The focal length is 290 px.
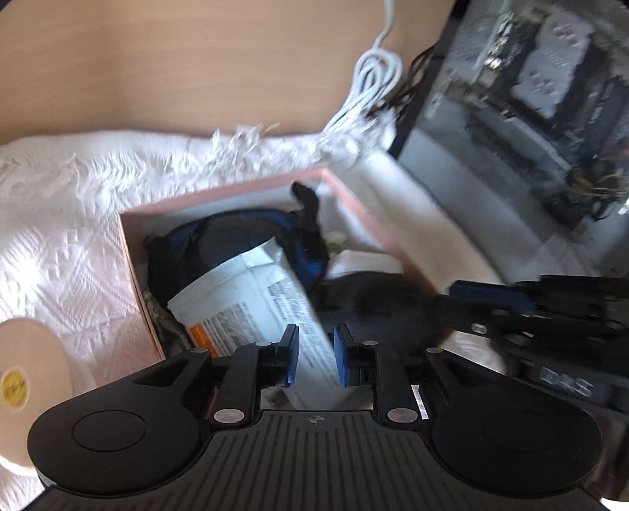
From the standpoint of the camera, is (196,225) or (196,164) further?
(196,164)

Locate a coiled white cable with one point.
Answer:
[374,74]

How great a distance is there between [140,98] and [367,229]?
0.828 feet

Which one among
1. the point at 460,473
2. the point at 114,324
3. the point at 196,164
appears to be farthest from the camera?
the point at 196,164

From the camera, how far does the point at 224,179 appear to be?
0.879ft

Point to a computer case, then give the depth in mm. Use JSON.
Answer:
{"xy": [530, 110], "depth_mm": 218}

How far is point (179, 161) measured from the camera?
24.5 cm

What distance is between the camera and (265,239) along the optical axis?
0.209m

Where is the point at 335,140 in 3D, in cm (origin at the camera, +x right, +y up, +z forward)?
(2.4, 13.5, 31.4)

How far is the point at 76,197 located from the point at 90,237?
40 mm

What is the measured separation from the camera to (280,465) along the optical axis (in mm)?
45

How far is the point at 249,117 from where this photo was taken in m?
0.301

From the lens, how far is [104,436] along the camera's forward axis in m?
0.043

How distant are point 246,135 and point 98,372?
25.0 cm

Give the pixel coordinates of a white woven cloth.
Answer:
(59,219)

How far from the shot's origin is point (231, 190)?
8.97 inches

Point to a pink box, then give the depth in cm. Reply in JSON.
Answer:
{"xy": [135, 251], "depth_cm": 18.7}

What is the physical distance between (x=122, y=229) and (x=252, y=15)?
8.96 inches

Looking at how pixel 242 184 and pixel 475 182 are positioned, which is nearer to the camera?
pixel 242 184

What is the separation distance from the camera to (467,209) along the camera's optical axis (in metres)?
0.294

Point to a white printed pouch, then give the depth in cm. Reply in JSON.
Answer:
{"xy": [244, 291], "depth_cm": 17.9}

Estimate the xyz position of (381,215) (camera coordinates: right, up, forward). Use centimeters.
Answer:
(8.5, 5.4, 35.9)
